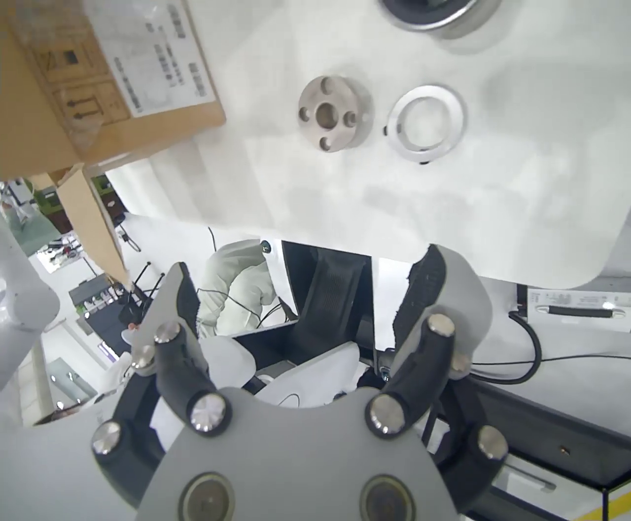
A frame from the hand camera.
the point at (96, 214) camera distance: 20.6 centimeters
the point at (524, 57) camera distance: 11.5 centimeters
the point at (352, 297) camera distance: 69.0 centimeters
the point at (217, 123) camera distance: 27.8 centimeters
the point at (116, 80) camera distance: 19.2 centimeters
